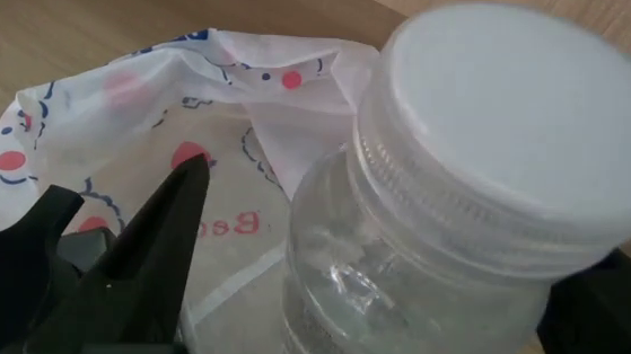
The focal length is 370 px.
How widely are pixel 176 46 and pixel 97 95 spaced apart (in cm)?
5.3

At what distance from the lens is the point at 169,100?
216 millimetres

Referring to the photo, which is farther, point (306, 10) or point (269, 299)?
point (306, 10)

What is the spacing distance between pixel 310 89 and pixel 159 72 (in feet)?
0.30

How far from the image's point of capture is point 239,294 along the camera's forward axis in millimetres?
209

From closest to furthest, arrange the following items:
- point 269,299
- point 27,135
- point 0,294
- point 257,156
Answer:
point 0,294
point 27,135
point 269,299
point 257,156

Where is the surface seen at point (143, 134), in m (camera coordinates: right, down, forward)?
(-0.101, -0.025, 0.214)

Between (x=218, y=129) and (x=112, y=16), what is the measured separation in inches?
7.34

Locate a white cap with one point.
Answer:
[515,127]

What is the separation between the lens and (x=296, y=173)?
24.4 centimetres

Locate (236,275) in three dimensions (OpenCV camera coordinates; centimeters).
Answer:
(-4.7, 5.8, 21.5)

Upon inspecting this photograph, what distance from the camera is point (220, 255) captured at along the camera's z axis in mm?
221

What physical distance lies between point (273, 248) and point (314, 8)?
10.26 inches

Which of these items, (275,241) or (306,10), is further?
(306,10)

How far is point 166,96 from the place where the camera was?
0.698ft

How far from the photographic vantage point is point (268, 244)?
22.6 centimetres

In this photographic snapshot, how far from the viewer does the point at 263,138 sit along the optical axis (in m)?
0.25

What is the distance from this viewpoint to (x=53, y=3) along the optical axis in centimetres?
34.0
